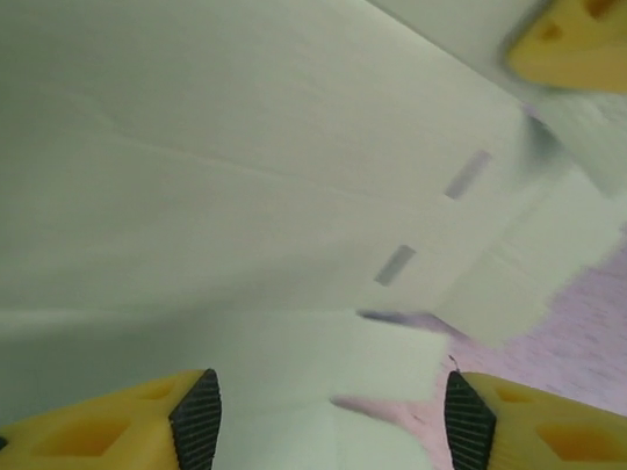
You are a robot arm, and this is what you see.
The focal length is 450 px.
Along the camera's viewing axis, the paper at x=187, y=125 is 9.8 cm out.
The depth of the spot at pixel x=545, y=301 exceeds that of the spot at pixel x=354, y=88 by 9.7 cm.
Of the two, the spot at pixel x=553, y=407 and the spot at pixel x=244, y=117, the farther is the spot at pixel x=244, y=117.
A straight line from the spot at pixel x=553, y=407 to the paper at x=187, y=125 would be 8.8 cm long.
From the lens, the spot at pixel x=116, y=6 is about 7.8 cm away.
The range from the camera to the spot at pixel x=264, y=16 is 8.8 cm.
